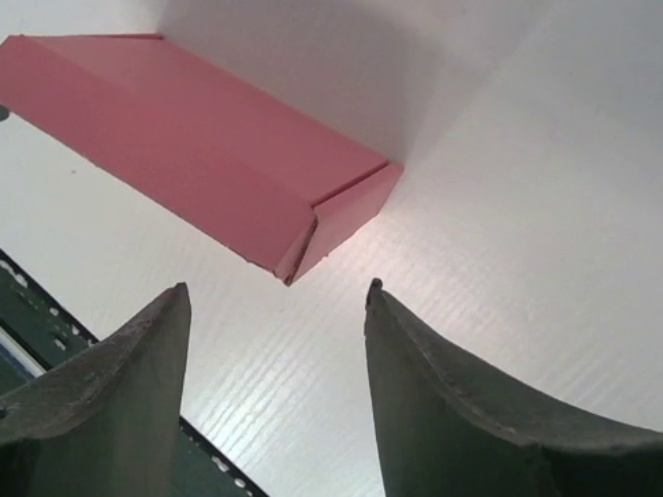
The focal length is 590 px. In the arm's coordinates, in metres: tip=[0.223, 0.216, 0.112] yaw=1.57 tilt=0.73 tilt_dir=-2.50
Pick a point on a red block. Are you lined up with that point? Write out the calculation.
Red block: at (267, 179)
Going straight down, the gripper lands at: (342, 244)
Gap right in the image ≈ -0.016 m
Gap up in the image ≈ 0.024 m
Image right, in the arm's axes = (cos(yaw), sin(yaw)) = (cos(1.57), sin(1.57)) = (0.001, 1.000)
Image up, in the arm's axes = (-sin(yaw), cos(yaw)) = (-1.000, 0.001)
Move = gap right · image right + gap up · image up = -0.016 · (0.001, 1.000) + 0.024 · (-1.000, 0.001) = (-0.024, -0.016) m
Goal = tip + move = (0.223, 0.216) + (-0.024, -0.016) = (0.199, 0.200) m
Length of the move = √((-0.024)² + (-0.016)²) = 0.029 m
Lined up (within 0.02 m)? 0.029 ≥ 0.02, so no
